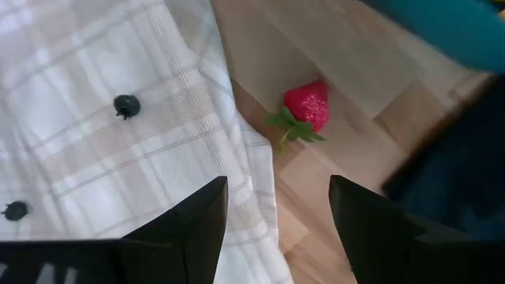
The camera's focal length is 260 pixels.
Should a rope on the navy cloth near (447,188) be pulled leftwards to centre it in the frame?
Yes

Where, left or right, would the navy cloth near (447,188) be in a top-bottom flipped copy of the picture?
Right

